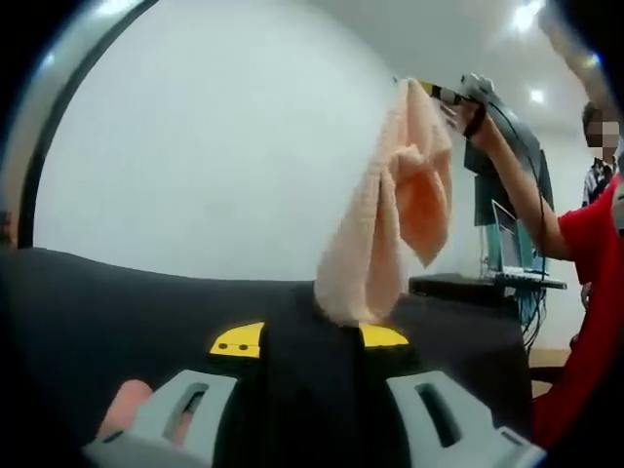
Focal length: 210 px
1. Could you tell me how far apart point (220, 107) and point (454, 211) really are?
2200 millimeters
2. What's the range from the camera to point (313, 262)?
775 millimeters
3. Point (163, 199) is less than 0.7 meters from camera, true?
Yes
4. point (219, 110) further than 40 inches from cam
No
